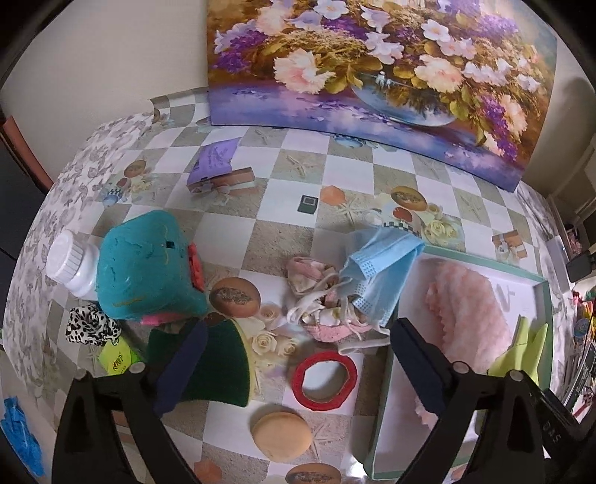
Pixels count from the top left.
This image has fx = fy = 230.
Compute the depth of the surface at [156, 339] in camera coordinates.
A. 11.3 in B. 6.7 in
B
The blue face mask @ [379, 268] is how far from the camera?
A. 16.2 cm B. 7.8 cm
A
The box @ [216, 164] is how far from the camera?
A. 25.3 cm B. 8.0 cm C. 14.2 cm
A
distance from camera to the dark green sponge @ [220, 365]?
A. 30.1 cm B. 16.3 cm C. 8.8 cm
B
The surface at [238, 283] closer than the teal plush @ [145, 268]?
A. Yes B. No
B
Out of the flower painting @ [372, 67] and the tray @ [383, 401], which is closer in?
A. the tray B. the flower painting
A
